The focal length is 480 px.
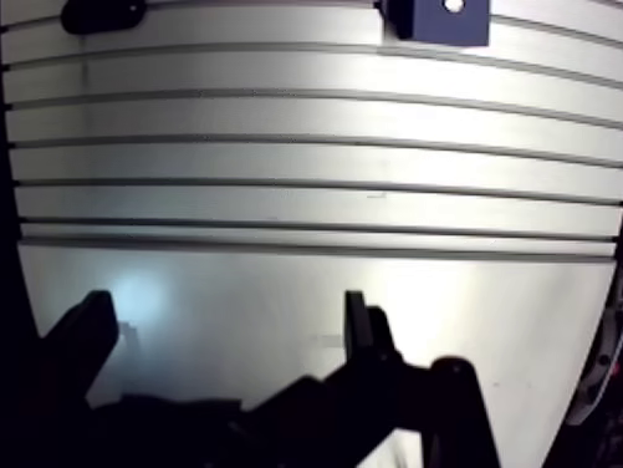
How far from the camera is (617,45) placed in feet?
1.506

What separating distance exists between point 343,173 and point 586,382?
48.7 cm

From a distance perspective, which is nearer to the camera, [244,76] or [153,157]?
[244,76]

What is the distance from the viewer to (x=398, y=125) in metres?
0.501

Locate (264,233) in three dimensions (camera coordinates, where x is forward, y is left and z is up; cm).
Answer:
(54.9, 5.4, 0.1)

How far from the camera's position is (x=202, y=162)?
0.519m

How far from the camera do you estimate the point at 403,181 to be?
1.716 ft

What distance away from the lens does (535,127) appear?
49.6cm

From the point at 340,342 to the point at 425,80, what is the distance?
328 mm

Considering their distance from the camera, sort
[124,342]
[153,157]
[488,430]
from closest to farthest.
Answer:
[488,430] < [153,157] < [124,342]

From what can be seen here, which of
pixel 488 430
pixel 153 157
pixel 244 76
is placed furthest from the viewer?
pixel 153 157

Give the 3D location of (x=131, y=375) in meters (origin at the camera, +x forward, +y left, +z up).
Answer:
(0.612, 0.252, -0.196)

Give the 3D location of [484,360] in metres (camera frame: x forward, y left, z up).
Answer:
(0.595, -0.232, -0.168)

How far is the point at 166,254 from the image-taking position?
0.544m

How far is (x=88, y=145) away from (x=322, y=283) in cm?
32.3

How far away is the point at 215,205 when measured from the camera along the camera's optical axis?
0.536 metres

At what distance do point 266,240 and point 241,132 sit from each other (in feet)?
0.422

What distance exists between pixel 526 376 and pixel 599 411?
5.882ft

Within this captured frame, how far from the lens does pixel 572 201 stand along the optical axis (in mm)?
529

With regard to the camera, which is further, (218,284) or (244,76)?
(218,284)

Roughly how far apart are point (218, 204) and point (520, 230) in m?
0.360

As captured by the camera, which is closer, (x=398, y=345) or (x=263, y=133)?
(x=263, y=133)

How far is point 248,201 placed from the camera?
53.4 cm
